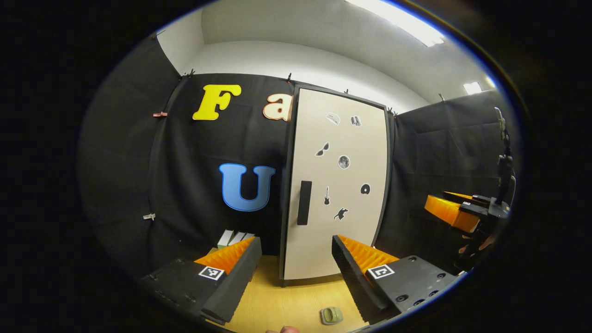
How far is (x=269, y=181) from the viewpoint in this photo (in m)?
0.85

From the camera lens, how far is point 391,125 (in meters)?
1.02

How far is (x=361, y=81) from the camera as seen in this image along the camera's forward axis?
103.5 centimetres

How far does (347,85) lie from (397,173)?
92.6 centimetres

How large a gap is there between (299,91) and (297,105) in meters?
0.06

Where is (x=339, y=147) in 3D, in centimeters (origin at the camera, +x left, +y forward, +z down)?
(-13.6, 42.4, -7.2)

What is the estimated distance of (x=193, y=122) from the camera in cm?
70.7

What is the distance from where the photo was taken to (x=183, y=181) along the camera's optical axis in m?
0.68

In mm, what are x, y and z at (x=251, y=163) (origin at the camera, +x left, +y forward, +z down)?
(240, 823, -29)

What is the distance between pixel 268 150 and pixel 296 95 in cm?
48.3

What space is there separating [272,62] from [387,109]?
1.09 m

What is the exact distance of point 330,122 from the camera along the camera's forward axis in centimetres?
41.9

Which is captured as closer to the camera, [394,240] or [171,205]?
[171,205]

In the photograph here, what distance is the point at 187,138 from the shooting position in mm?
696

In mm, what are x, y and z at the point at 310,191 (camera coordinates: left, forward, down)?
(-47, 404, 72)

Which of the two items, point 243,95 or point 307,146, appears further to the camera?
point 243,95

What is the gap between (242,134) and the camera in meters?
0.80

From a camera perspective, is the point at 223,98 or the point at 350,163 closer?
the point at 350,163

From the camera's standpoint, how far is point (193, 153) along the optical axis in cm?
71.6

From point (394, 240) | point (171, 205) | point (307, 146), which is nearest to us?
point (307, 146)

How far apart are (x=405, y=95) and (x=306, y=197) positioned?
1.77m

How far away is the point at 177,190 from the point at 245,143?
20.92 inches

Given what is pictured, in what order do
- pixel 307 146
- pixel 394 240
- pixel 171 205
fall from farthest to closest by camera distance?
1. pixel 394 240
2. pixel 171 205
3. pixel 307 146
